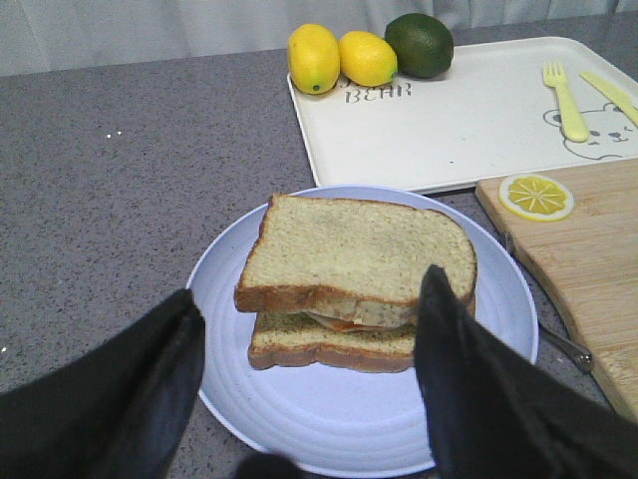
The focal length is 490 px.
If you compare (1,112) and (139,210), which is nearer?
(139,210)

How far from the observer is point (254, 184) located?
462 millimetres

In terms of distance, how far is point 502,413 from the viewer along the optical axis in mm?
78

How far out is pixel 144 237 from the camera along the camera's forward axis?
414mm

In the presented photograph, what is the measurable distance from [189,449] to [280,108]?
38.5 centimetres

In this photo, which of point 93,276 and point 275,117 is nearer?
point 93,276

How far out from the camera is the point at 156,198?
45.2cm

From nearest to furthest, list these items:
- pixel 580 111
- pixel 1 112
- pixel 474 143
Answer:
pixel 474 143
pixel 580 111
pixel 1 112

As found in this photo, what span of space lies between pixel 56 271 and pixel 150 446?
0.353 m

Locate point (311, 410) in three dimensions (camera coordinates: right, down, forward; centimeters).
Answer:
(-0.5, 11.5, 29.3)

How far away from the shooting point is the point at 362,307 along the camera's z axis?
0.278 meters

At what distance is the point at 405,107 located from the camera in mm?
550

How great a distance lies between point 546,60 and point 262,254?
501 millimetres

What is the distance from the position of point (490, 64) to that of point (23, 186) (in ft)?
1.786

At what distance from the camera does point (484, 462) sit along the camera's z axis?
0.082 m

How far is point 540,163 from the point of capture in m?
0.463

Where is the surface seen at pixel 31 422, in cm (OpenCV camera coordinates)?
(-3.8, 2.7, 6.4)

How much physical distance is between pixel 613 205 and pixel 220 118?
0.396 m

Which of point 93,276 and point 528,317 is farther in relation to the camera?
point 93,276

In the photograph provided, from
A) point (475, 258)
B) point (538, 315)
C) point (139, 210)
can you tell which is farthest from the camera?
point (139, 210)

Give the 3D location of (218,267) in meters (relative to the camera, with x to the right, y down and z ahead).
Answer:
(-0.074, 0.037, 0.356)

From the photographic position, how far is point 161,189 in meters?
0.461

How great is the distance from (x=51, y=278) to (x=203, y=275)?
0.134 m
